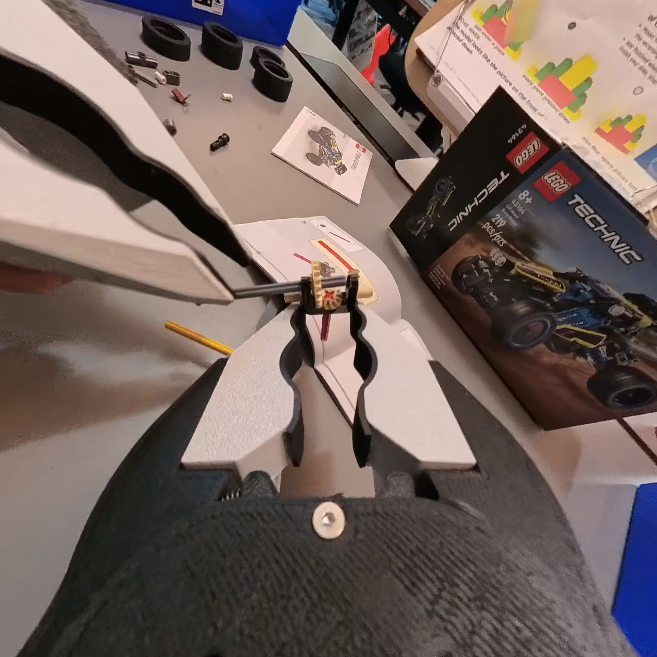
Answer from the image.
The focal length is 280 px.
the surface at 437,452 z-depth: 0.065 m
extra camera distance the surface at 78,232 compared to the surface at 429,607: 0.029 m
the surface at 455,0 z-depth: 0.292 m
measured distance the surface at 455,0 to the surface at 429,607: 0.478 m
